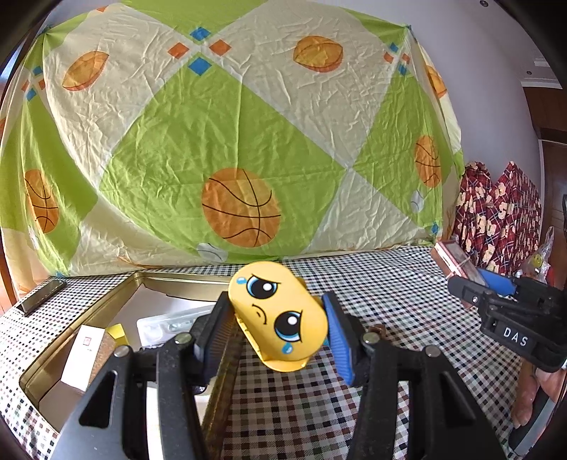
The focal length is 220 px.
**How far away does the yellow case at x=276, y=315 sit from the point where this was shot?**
10.3cm

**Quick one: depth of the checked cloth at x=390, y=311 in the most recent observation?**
28.3cm

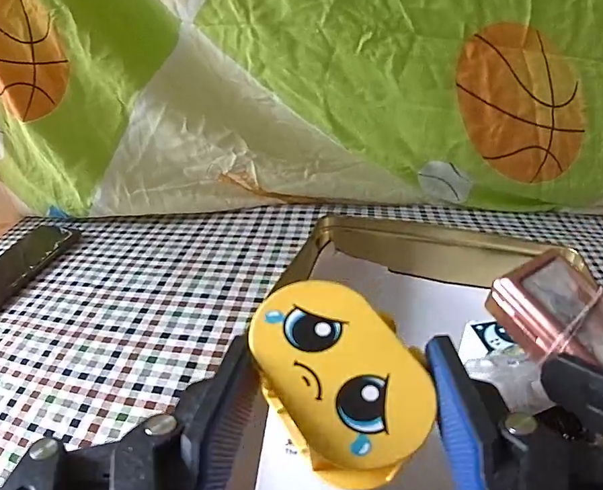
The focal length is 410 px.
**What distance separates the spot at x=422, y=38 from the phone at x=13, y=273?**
42.6cm

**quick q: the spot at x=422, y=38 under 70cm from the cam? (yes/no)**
yes

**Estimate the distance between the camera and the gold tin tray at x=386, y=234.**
29.5cm

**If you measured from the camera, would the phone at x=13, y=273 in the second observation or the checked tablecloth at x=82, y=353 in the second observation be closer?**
the checked tablecloth

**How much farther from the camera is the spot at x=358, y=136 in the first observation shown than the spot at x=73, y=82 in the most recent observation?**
9.0cm

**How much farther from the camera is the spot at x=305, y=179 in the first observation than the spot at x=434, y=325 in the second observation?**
17.0cm

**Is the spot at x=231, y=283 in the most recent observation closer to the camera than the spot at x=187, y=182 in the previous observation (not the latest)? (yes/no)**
yes

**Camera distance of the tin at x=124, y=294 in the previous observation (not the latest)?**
26.4cm

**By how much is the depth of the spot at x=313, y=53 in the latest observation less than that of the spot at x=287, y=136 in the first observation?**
6.5cm

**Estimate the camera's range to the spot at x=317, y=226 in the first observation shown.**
46.0cm

